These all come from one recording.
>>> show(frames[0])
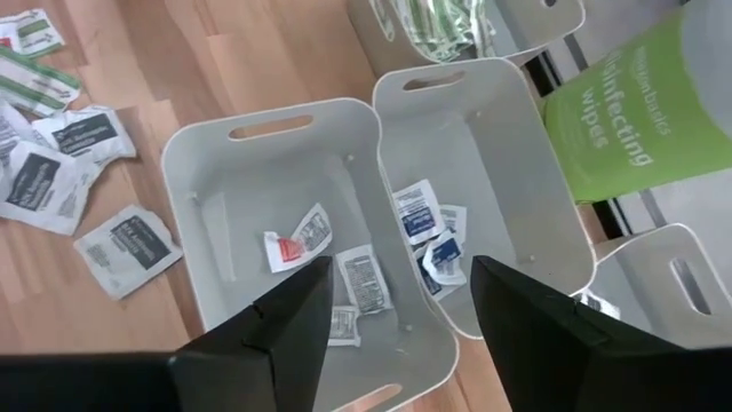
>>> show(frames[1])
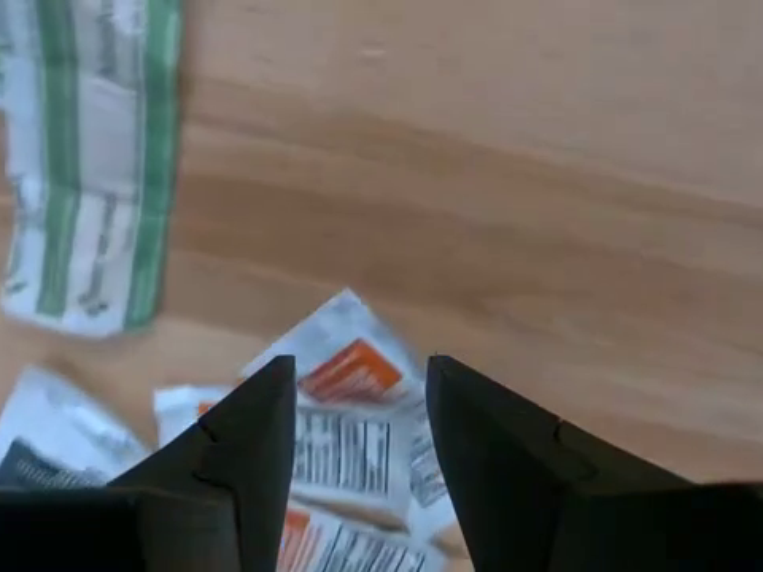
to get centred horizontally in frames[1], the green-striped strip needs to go right.
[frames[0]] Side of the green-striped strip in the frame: left.
